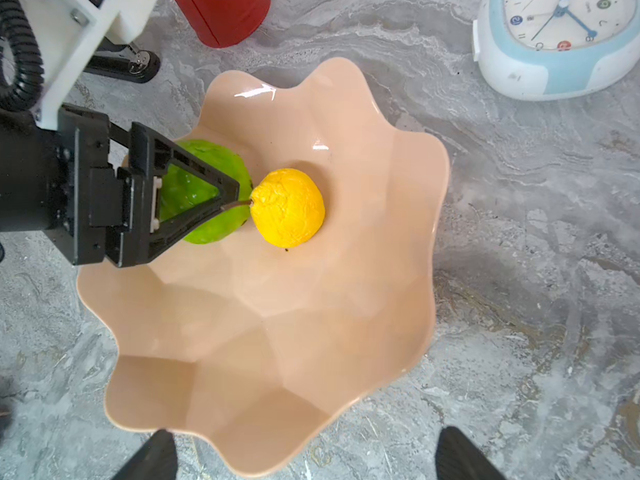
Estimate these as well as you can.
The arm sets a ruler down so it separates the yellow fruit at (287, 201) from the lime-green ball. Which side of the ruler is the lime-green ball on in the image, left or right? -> left
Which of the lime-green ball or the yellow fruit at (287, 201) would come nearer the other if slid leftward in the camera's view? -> the yellow fruit
